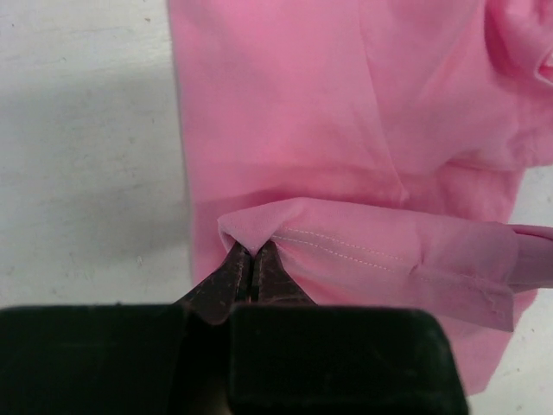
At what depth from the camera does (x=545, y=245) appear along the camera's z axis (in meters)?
0.16

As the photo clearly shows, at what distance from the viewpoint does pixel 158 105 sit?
0.546 feet

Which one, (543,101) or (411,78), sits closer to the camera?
(411,78)

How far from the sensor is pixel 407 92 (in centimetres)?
18.3

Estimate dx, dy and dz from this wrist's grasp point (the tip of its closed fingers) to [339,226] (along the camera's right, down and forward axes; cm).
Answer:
(3.7, -1.0, 0.7)

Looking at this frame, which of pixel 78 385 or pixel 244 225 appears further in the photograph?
pixel 244 225

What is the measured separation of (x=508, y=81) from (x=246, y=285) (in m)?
0.20

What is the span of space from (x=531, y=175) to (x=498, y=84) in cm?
8.6

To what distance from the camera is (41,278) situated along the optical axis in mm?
175

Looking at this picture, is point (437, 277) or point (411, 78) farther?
point (411, 78)

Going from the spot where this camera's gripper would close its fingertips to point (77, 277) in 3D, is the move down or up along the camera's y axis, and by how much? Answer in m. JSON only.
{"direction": "down", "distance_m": 0.019}

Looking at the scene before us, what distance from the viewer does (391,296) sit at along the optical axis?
16.2cm

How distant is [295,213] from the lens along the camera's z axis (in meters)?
0.16

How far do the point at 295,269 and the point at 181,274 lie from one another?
7.3cm

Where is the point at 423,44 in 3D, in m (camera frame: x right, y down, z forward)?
(0.081, -0.088, 0.177)

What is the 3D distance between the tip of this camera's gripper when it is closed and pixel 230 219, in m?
0.02

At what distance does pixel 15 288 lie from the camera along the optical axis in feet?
0.57

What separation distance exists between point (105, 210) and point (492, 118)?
225mm

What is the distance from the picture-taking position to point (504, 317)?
0.15 metres

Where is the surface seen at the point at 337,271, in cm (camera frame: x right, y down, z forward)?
(3.2, 2.8, 15.9)

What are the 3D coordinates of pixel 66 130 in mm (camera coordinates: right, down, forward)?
(-97, -38, 160)

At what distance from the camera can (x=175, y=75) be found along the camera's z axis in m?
0.16

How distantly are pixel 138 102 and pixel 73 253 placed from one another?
0.09 m

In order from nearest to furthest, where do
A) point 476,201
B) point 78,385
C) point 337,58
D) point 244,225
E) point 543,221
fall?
point 78,385 < point 244,225 < point 337,58 < point 476,201 < point 543,221

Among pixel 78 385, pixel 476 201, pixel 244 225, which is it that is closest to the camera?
pixel 78 385

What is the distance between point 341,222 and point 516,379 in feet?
0.92

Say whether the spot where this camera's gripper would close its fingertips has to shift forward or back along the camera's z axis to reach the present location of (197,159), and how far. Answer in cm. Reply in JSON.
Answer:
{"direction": "forward", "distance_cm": 2.5}
